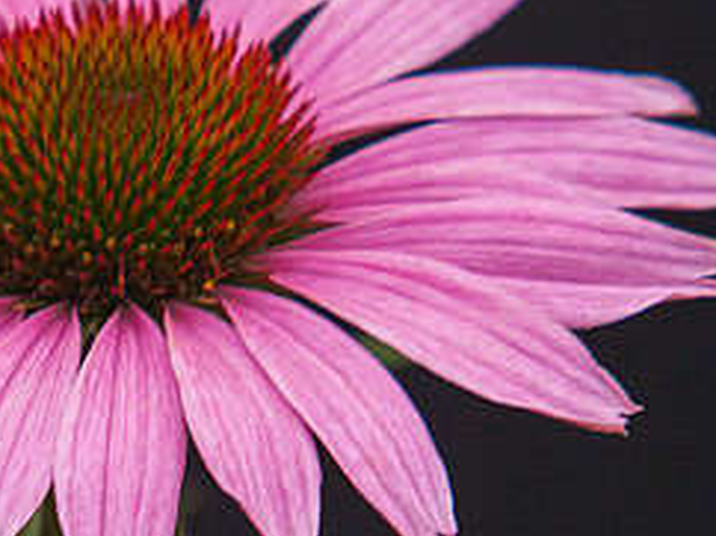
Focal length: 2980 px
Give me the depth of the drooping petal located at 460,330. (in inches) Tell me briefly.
Approximately 9.6 inches.
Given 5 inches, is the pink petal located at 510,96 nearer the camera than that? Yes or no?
no
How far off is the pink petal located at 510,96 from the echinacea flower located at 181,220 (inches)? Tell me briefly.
Around 1.3 inches, point to point.
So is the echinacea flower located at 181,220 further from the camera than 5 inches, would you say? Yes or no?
yes
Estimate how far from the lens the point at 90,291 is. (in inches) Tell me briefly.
I'd say 10.4 inches.
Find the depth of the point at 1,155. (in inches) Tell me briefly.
10.6 inches from the camera.
